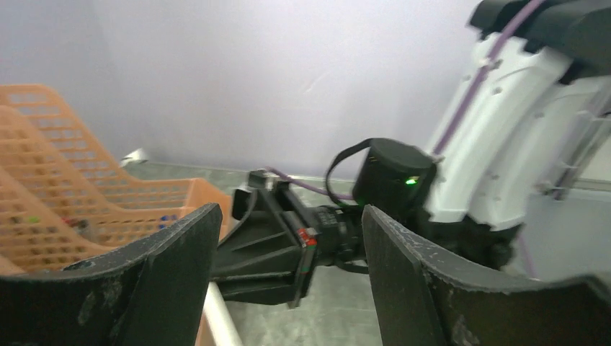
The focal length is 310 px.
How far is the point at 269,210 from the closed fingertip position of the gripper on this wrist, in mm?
132

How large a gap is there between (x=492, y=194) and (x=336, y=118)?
0.39m

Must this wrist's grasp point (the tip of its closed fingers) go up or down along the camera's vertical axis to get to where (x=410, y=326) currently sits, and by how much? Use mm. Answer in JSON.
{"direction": "down", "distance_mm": 23}

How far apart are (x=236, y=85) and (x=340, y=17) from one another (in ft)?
0.86

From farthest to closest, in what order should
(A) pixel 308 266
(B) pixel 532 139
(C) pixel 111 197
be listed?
(C) pixel 111 197
(B) pixel 532 139
(A) pixel 308 266

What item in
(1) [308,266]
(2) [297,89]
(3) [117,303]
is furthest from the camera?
(2) [297,89]

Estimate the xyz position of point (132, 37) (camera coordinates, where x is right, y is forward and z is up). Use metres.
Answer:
(-0.371, 0.662, 0.294)

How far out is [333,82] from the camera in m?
0.65

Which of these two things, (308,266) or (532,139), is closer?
(308,266)

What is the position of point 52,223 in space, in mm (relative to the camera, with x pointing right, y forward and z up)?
(-331, 403, -64)

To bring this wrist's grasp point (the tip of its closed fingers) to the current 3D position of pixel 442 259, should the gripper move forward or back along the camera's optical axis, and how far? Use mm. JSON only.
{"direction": "back", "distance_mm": 67}

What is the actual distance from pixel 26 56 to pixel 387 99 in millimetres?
660

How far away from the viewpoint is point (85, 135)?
0.50 m

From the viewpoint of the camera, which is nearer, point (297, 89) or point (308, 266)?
point (308, 266)

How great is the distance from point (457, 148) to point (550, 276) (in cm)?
39.0

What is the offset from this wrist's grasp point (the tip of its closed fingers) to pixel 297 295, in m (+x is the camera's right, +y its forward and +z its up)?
(0.000, 0.106, -0.081)

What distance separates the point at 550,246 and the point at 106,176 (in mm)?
817

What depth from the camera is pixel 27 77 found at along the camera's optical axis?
1.728 feet

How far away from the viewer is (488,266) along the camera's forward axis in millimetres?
397

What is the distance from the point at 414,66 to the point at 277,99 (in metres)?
0.29

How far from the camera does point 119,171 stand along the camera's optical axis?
54.8 cm

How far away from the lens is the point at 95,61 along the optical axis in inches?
26.03

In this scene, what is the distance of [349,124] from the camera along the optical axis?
0.70m

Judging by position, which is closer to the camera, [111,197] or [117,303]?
[117,303]

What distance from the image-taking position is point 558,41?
0.23 metres

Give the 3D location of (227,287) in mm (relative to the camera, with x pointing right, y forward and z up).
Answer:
(-55, 219, -80)

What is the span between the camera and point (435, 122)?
0.67m
